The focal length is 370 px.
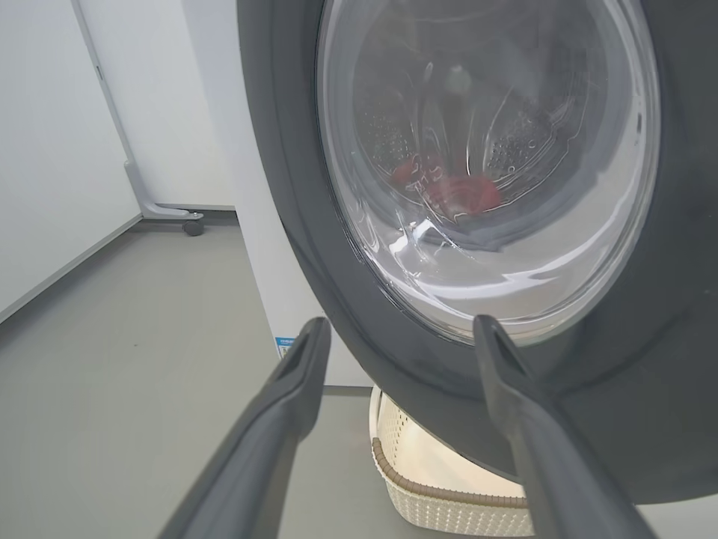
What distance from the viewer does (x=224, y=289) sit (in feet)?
2.966

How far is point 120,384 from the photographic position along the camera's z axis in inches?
26.88

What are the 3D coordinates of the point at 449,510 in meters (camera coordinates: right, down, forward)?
(0.086, 0.230, 0.341)

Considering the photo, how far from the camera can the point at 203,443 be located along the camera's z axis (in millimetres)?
568

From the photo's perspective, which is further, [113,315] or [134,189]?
[134,189]

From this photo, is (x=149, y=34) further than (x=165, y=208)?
No

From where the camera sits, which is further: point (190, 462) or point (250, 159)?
point (190, 462)

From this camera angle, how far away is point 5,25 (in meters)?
0.737

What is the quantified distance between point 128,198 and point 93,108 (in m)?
0.256

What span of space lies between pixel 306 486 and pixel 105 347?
0.528 metres

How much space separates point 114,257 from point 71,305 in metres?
0.207

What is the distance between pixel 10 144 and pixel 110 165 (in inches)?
10.35

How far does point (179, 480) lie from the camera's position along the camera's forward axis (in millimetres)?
522

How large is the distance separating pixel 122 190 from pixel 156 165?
122mm

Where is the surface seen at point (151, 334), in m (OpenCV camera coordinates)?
(-0.425, 0.134, 0.790)

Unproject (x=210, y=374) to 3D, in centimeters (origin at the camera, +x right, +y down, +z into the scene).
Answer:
(-26.5, 19.0, 68.5)

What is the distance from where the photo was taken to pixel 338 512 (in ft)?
1.533

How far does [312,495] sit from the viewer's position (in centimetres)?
48.8

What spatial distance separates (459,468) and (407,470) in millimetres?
72

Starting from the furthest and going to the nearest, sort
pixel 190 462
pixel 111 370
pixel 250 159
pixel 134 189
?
pixel 134 189 > pixel 111 370 > pixel 190 462 > pixel 250 159

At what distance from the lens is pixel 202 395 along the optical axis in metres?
0.645

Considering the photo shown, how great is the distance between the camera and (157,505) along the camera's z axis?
49.4cm

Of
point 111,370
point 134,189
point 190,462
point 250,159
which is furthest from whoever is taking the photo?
point 134,189
